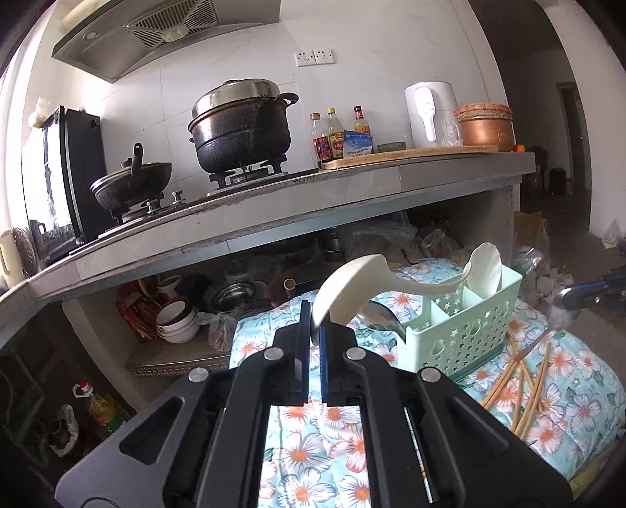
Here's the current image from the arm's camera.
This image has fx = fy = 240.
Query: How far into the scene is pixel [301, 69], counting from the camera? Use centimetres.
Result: Approx. 82.9 centimeters.
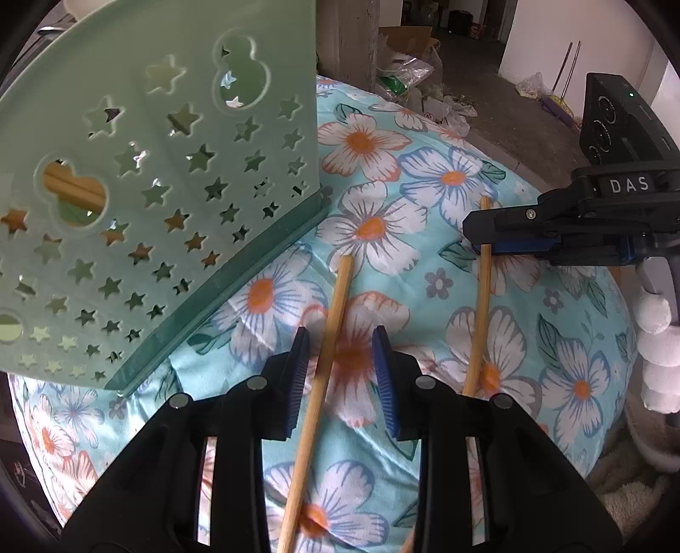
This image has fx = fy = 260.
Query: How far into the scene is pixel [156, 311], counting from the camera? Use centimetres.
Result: Approx. 9.8 centimeters.
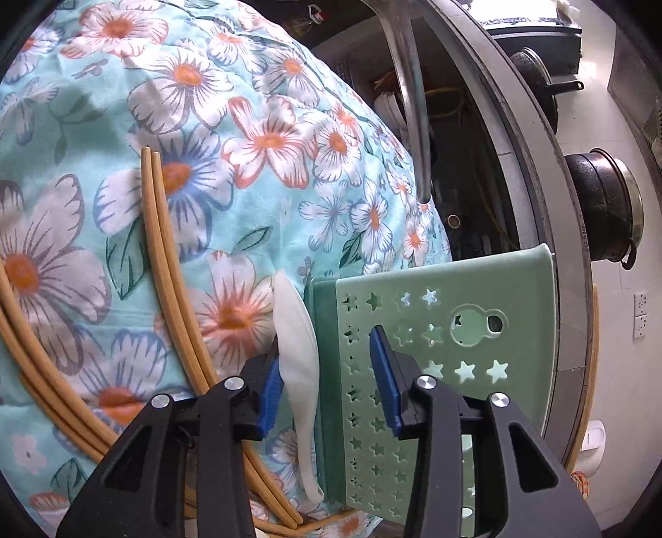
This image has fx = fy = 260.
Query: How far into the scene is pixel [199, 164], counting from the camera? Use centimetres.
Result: Approx. 10.5 centimeters.
